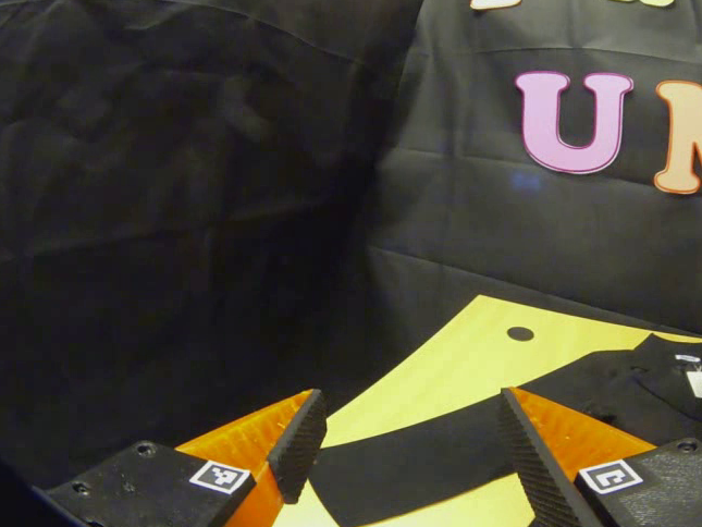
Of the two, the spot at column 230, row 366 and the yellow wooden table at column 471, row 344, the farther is the spot at column 230, row 366.
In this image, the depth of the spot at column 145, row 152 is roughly 0.388 m.
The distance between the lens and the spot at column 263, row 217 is 0.622 m.
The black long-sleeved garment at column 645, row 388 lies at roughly 0.316 m from the camera.
